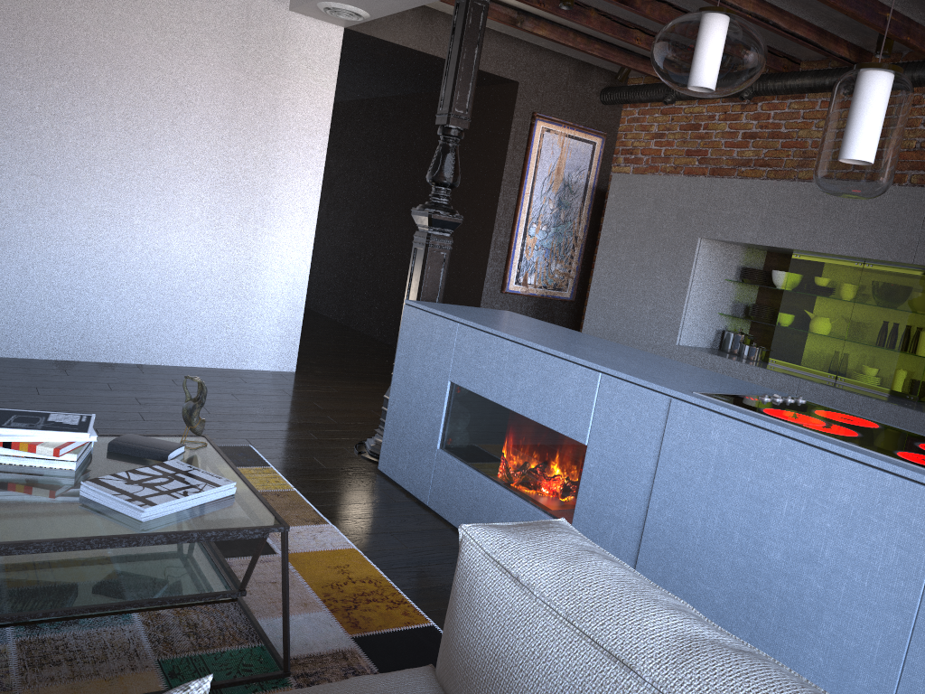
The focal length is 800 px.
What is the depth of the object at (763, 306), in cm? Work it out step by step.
Edges: (750, 307), (775, 307)
True size ≈ 16.3 cm
Apparent size = 775 − 750 = 25 px
Depth = focal length × true size ÷ apparent size = 800 × 16.3 ÷ 25 = 521.6 cm
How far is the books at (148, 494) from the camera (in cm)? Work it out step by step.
Edges: (80, 497), (235, 483)
True size ≈ 39.7 cm
Apparent size = √((235 − 80)² + (497 − 483)²) = 156 px
Depth = focal length × true size ÷ apparent size = 800 × 39.7 ÷ 156 = 203.6 cm
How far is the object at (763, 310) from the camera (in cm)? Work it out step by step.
Edges: (749, 310), (778, 310)
True size ≈ 19.0 cm
Apparent size = 778 − 749 = 29 px
Depth = focal length × true size ÷ apparent size = 800 × 19.0 ÷ 29 = 524.1 cm
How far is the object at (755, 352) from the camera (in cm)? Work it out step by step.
Edges: (738, 349), (768, 357)
True size ≈ 20.0 cm
Apparent size = √((768 − 738)² + (357 − 349)²) = 31 px
Depth = focal length × true size ÷ apparent size = 800 × 20.0 ÷ 31 = 516.1 cm
